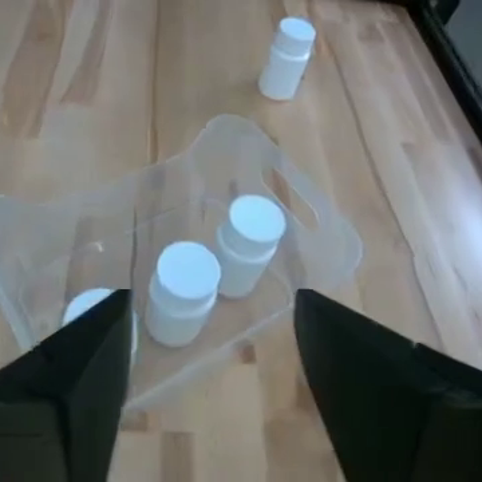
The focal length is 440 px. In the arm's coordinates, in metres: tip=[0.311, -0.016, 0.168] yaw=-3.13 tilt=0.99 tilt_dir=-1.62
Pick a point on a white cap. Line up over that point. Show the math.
White cap: at (296, 32)
Where the gripper would land: (171, 452)
Offset right in the image ≈ 0.104 m
Offset up in the image ≈ 0.345 m
Image right, in the arm's axes = (cos(yaw), sin(yaw)) = (cos(-3.13), sin(-3.13)) = (-1.000, -0.012)
Image up, in the arm's axes = (-sin(yaw), cos(yaw)) = (0.012, -1.000)
Move = offset right · image right + offset up · image up = 0.104 · (-1.000, -0.012) + 0.345 · (0.012, -1.000) = (-0.100, -0.346) m
New position = tip + move = (0.311, -0.016) + (-0.100, -0.346) = (0.211, -0.362) m
Length of the move = √((-0.100)² + (-0.346)²) = 0.360 m
Already lined up (within 0.02 m)? 0.360 ≥ 0.02, so no
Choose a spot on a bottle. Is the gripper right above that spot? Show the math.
Bottle: at (284, 68)
Where the gripper would land: (171, 452)
Offset right in the image ≈ 0.102 m
Offset up in the image ≈ 0.338 m
Image right, in the arm's axes = (cos(yaw), sin(yaw)) = (cos(-3.13), sin(-3.13)) = (-1.000, -0.012)
Image up, in the arm's axes = (-sin(yaw), cos(yaw)) = (0.012, -1.000)
Move = offset right · image right + offset up · image up = 0.102 · (-1.000, -0.012) + 0.338 · (0.012, -1.000) = (-0.098, -0.339) m
New position = tip + move = (0.311, -0.016) + (-0.098, -0.339) = (0.213, -0.355) m
Length of the move = √((-0.098)² + (-0.339)²) = 0.353 m
Lined up (within 0.02 m)? 0.353 ≥ 0.02, so no
